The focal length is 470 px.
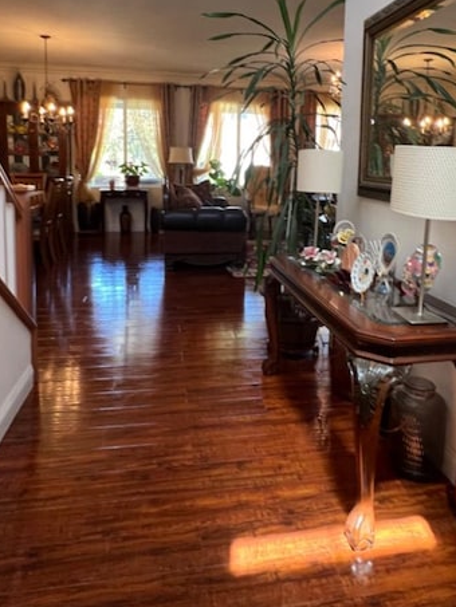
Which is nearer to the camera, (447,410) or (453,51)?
(453,51)

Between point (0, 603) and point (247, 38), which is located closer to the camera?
point (0, 603)

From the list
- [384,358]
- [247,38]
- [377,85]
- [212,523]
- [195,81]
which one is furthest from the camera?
[195,81]

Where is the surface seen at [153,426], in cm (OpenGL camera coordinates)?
(-35, -55, -240)

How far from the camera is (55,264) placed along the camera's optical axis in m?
5.32

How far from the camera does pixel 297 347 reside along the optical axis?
124 inches

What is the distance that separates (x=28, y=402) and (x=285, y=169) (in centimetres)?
187

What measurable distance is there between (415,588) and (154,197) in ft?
22.2

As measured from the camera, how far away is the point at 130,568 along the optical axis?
65.4 inches

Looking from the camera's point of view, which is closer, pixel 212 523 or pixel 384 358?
pixel 384 358

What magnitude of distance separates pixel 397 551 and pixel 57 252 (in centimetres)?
480

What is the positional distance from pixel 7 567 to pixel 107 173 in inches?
260

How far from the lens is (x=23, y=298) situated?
265cm

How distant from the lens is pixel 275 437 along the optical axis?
2.32 metres

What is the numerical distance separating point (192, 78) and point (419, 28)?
5.94m

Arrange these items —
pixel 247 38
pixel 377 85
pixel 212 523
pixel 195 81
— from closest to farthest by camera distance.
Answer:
pixel 212 523 < pixel 377 85 < pixel 247 38 < pixel 195 81

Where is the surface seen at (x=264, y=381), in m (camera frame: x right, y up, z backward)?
(0.22, -0.41, -2.84)

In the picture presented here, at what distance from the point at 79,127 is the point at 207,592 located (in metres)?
6.91

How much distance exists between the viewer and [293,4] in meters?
3.63

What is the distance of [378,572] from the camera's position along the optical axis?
5.39ft

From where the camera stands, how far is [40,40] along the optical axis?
5136 mm

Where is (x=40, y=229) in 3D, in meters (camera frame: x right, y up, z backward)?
(-1.90, 0.79, -4.72)

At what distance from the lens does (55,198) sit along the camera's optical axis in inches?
206
